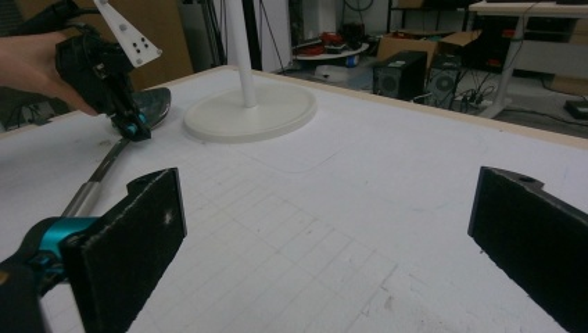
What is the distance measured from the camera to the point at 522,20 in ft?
4.727

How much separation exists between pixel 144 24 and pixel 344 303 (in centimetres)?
202.4

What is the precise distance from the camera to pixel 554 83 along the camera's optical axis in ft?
6.650

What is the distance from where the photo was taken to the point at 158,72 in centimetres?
189.9

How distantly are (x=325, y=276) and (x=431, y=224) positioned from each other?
0.103 metres

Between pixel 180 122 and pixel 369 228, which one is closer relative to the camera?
pixel 369 228

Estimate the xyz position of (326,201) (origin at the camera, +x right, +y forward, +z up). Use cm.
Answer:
(3.1, 28.5, -3.4)

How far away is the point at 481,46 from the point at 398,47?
651 millimetres

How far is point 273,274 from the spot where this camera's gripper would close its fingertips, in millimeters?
133

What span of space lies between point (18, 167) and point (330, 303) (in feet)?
1.447

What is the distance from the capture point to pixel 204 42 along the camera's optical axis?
88.38 inches

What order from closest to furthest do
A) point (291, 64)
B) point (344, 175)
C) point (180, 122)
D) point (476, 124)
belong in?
1. point (344, 175)
2. point (476, 124)
3. point (180, 122)
4. point (291, 64)

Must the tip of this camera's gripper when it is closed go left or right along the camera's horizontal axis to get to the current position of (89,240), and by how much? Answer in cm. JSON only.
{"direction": "left", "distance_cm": 4.6}

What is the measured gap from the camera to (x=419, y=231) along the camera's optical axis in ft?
0.802

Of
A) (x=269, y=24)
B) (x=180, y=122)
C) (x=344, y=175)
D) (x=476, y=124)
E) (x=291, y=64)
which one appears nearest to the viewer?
(x=344, y=175)

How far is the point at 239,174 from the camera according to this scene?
336 mm

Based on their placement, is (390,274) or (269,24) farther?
(269,24)

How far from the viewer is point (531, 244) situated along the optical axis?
71 millimetres

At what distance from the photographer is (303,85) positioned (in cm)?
58.5

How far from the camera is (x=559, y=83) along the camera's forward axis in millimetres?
2000

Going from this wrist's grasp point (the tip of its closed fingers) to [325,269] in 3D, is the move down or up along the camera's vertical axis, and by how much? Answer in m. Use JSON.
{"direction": "down", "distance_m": 0.069}

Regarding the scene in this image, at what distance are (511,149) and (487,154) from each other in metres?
0.032

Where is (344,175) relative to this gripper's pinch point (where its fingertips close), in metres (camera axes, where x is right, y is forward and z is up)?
(0.044, 0.204, -0.003)

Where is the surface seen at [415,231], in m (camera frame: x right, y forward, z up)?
(0.099, 0.245, -0.053)

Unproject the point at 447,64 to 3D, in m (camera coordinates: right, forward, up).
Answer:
(0.795, 1.558, 0.527)

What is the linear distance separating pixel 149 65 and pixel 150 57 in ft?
5.670

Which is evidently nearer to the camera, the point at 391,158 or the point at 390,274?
the point at 390,274
